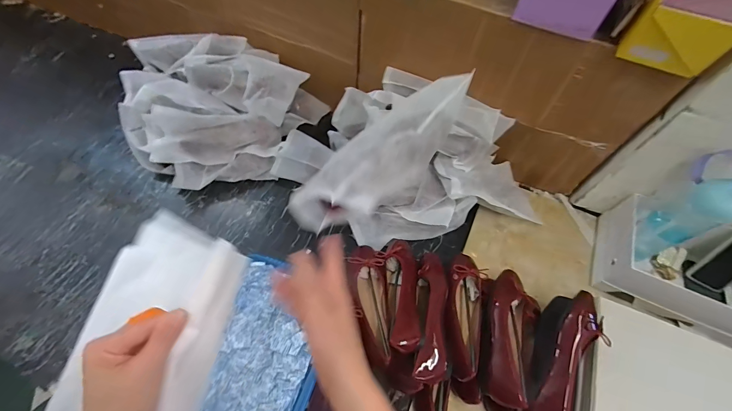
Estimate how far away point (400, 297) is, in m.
0.60
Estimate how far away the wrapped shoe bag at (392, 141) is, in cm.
46.1
